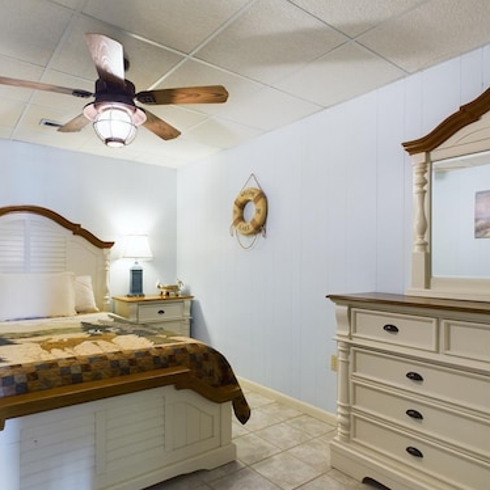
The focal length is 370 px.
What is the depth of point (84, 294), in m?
3.672
